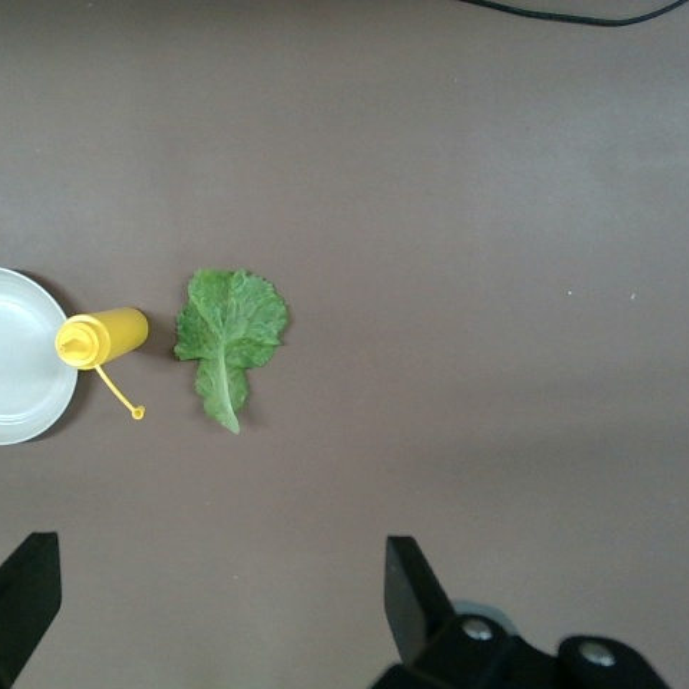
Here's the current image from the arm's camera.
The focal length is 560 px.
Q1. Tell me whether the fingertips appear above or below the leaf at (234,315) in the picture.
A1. Below

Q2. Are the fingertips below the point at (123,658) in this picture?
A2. Nope

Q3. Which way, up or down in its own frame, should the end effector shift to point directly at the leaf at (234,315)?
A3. Up

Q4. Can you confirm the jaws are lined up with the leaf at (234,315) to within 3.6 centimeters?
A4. Nope

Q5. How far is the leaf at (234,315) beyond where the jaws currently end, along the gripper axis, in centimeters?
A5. 43.2 centimeters

